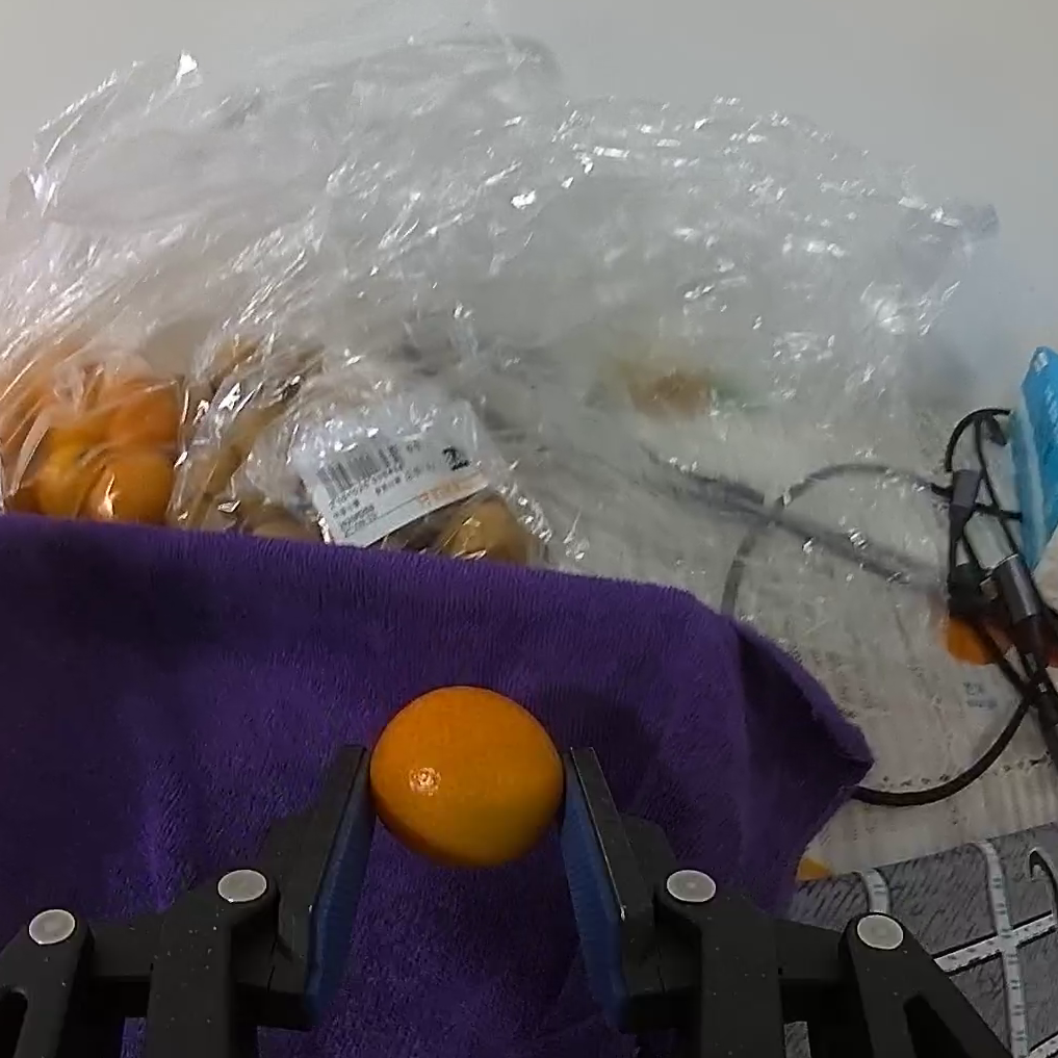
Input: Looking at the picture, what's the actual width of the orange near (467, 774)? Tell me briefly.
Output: About 3.2 centimetres.
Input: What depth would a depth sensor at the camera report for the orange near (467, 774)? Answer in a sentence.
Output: It's 10.0 centimetres away.
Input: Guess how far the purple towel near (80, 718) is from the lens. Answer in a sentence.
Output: It's roughly 16.3 centimetres from the lens.
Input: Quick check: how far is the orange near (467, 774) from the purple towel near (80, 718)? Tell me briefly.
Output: Estimated: 13.0 centimetres.
